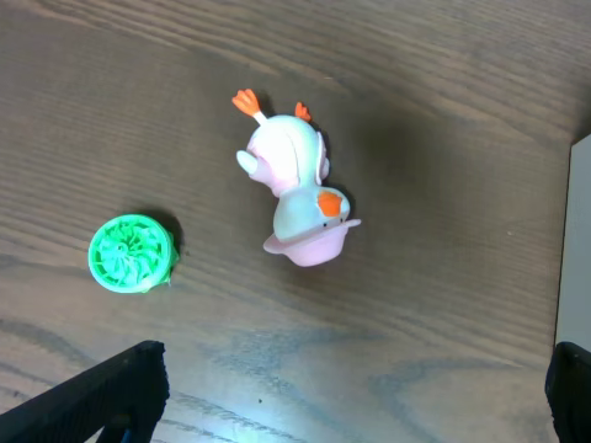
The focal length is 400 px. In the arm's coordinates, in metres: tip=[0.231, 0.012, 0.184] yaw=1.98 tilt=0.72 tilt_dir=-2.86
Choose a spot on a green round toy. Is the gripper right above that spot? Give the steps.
Green round toy: pixel (133, 256)
Where the gripper would land: (318, 338)
Gap right in the image ≈ -0.122 m
Gap up in the image ≈ 0.051 m
Image right, in the arm's axes = (cos(yaw), sin(yaw)) = (cos(1.98), sin(1.98)) = (-0.398, 0.917)
Image up, in the arm's axes = (-sin(yaw), cos(yaw)) = (-0.917, -0.398)
Move = gap right × image right + gap up × image up = -0.122 × (-0.398, 0.917) + 0.051 × (-0.917, -0.398) = (0.002, -0.132) m
Target = tip + move = (0.231, 0.012) + (0.002, -0.132) = (0.233, -0.120) m
Length of the move = √(0.002² + (-0.132)²) = 0.132 m
Lined up (within 0.02 m)? 0.132 ≥ 0.02, so no
